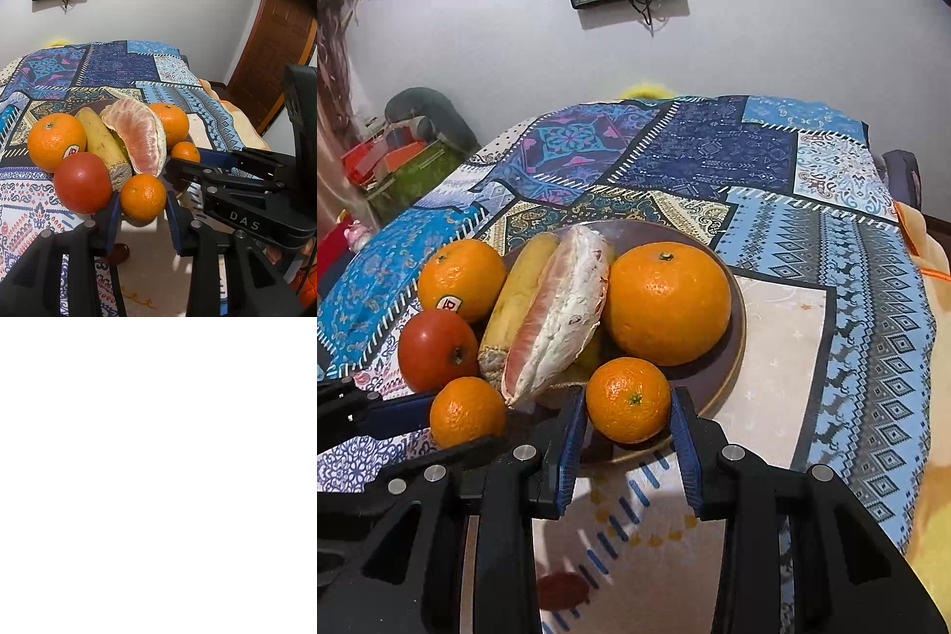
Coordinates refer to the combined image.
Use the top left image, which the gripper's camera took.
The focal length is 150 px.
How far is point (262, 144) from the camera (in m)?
0.28
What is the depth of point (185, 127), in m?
0.18
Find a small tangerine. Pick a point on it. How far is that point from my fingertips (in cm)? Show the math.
Where the fingertips would meet: at (144, 196), depth ≈ 13.1 cm
Small tangerine: at (143, 196), depth ≈ 10.5 cm
Forward = object depth - fingertip depth = 10.5 - 13.1 = -2.6 cm
Right of the fingertips ≈ 0.0 cm
Down from the fingertips ≈ -0.7 cm
Total distance = √(forward² + right² + down²) = √((-2.6)² + 0.0² + (-0.7)²) = 2.7 cm
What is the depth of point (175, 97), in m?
0.30
